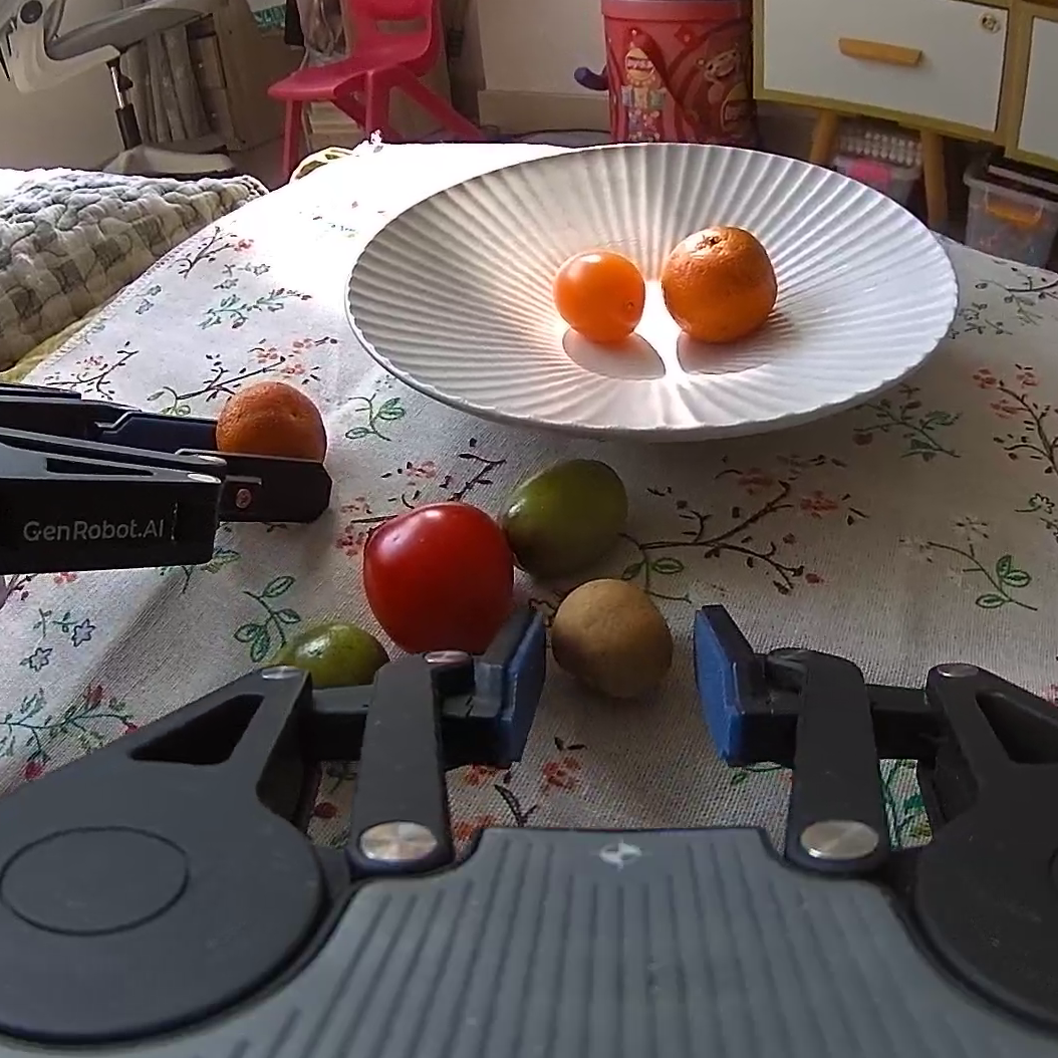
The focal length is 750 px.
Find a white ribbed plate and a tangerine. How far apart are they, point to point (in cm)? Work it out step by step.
White ribbed plate: pixel (453, 308), depth ≈ 25.5 cm
Tangerine: pixel (721, 290), depth ≈ 24.4 cm
Gap in the image plane ≈ 9.2 cm
Depth gap = 25.5 - 24.4 = 1.1 cm
Straight-line distance = sqrt(gap in the image plane^2 + depth gap^2) = sqrt(9.2^2 + 1.1^2) = 9.3 cm
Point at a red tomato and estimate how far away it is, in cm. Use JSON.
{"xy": [436, 571], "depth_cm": 16.3}
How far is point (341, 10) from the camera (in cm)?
128.6
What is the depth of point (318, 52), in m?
1.357
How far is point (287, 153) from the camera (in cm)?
131.9
